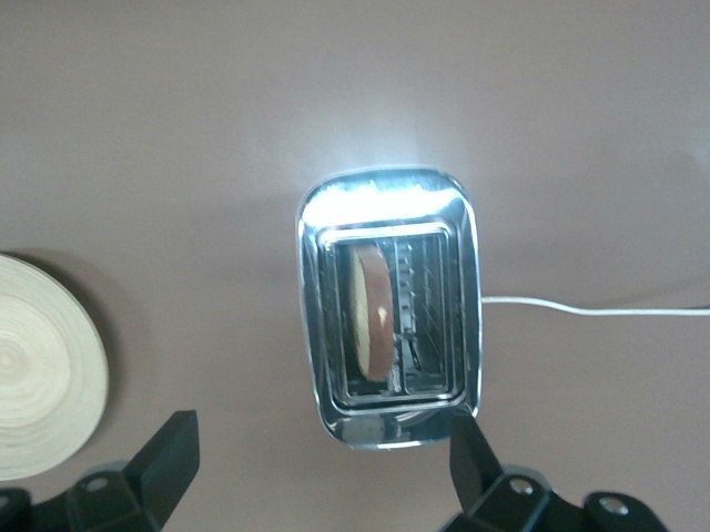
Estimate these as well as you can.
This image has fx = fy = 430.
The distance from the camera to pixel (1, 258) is 21.0 in.
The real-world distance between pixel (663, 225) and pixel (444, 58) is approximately 13.5 in.
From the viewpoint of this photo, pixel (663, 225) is 21.0 in away.
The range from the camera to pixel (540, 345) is 22.0 in.
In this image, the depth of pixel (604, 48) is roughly 19.8 in.
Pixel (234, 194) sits 20.9 in from the camera.
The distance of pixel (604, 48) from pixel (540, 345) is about 14.5 in.
